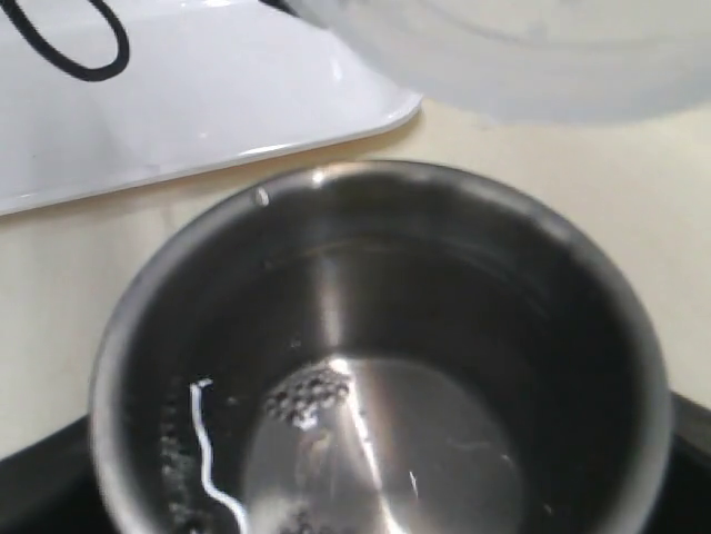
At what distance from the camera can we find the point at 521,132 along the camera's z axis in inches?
9.10

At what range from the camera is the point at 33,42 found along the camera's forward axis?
0.289 m

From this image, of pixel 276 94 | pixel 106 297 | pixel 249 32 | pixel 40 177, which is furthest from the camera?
pixel 249 32

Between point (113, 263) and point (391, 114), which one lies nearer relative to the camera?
point (113, 263)

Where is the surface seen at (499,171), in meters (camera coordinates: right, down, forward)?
(0.057, -0.028, 0.214)

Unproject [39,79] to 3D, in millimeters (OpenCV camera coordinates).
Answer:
(-154, -81, 270)

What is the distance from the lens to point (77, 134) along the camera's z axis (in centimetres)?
23.8

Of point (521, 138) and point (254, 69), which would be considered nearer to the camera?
point (521, 138)

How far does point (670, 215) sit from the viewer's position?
0.639 feet

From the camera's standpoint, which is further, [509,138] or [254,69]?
[254,69]

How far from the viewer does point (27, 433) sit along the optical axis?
0.145 metres

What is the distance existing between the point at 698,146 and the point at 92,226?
0.235 metres

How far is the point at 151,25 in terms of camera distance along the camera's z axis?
30.8 cm

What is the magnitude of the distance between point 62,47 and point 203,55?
0.078 meters

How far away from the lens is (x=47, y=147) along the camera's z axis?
0.232 meters

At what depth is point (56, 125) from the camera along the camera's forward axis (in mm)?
243

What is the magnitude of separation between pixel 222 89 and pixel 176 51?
0.048 m

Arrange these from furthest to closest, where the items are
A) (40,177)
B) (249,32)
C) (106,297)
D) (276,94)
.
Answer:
(249,32) → (276,94) → (40,177) → (106,297)

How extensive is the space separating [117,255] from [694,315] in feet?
0.606

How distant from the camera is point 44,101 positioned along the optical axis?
25.6 cm

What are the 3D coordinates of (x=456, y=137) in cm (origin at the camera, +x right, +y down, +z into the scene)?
(4.3, -4.5, 23.0)

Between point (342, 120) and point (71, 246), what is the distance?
0.118 m

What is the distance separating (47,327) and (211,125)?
0.110 m
